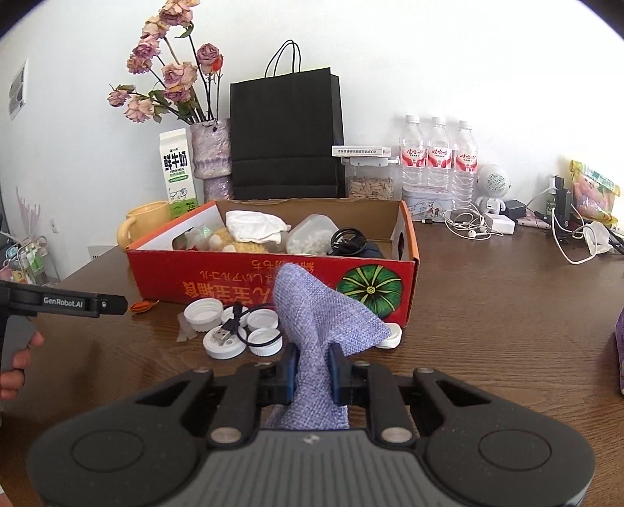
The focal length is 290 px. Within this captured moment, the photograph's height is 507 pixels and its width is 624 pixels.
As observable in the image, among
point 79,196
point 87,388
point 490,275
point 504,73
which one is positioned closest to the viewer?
point 87,388

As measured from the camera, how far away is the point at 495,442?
46mm

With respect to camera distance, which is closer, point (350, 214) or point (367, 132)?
point (350, 214)

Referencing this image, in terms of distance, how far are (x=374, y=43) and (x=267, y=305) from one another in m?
0.655

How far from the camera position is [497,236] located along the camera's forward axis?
479 millimetres

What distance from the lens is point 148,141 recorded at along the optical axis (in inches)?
30.27

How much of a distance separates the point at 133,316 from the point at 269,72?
0.653 m

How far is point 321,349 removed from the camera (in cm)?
13.5

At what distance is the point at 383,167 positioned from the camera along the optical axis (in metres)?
0.542

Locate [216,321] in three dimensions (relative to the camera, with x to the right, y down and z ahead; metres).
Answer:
(-0.092, 0.038, 0.268)

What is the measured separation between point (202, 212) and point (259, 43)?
1.696 feet

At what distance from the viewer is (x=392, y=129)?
0.601m

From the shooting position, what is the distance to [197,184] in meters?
0.702

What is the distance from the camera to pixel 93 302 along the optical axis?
19.2 cm

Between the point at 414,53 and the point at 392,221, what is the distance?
0.458 metres

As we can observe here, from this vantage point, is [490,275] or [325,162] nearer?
[490,275]

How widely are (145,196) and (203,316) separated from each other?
0.841 meters

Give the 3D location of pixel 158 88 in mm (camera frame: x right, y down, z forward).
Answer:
(-482, -606, 661)

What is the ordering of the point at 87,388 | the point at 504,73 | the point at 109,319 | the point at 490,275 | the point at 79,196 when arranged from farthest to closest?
the point at 79,196, the point at 504,73, the point at 490,275, the point at 109,319, the point at 87,388

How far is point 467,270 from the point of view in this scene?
35.9 cm

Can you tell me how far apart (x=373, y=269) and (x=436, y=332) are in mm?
90

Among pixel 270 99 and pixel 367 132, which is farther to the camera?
pixel 367 132

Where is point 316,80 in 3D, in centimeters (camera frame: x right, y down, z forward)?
(0.9, -41.3, 49.3)
